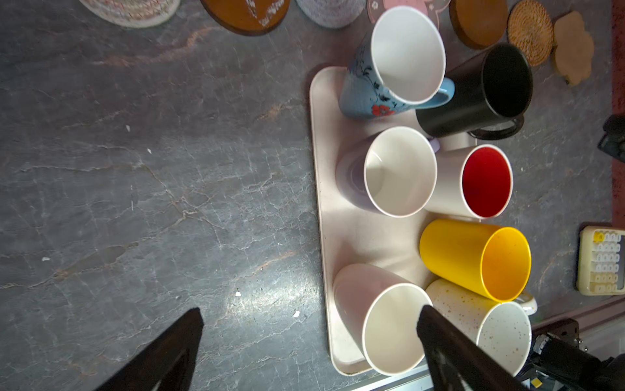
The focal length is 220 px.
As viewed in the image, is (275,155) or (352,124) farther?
(352,124)

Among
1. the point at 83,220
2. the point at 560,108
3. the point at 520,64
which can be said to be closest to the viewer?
the point at 83,220

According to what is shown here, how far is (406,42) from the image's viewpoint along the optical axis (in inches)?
8.87

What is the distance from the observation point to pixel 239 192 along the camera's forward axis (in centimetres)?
26.5

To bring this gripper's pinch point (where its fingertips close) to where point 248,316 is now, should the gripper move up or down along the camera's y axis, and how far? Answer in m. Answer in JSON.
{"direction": "down", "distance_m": 0.091}

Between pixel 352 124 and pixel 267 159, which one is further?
pixel 352 124

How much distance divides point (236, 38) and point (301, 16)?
90 millimetres

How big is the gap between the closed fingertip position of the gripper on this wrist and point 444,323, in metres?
0.052

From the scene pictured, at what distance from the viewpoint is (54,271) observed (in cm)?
21.7

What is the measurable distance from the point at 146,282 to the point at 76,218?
0.297 feet

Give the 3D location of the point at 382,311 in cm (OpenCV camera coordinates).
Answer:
(8.8, 13.2, 26.3)

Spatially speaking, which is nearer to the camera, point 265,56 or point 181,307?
point 181,307

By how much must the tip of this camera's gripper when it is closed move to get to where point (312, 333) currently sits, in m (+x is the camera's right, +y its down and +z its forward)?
(0.003, 0.124, 0.197)

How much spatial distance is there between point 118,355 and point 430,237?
397mm

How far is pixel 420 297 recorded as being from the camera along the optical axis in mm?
220

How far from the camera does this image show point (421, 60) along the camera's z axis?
0.226m

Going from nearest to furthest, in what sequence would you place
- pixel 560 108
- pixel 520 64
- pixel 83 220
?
pixel 83 220, pixel 520 64, pixel 560 108

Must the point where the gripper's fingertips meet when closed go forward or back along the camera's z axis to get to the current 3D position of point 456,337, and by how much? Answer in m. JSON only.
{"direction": "back", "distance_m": 0.021}

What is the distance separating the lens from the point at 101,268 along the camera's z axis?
0.228m

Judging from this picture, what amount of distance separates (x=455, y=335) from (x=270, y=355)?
0.270m

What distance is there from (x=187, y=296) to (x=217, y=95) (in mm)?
219

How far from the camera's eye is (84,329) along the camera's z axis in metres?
0.225

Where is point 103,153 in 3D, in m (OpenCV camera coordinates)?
(-0.214, -0.039, 0.227)

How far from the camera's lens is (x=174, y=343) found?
3.04 inches

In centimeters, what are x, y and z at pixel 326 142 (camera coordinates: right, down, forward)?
(2.2, -6.4, 29.0)

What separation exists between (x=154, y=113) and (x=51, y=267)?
175mm

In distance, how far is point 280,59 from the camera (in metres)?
0.275
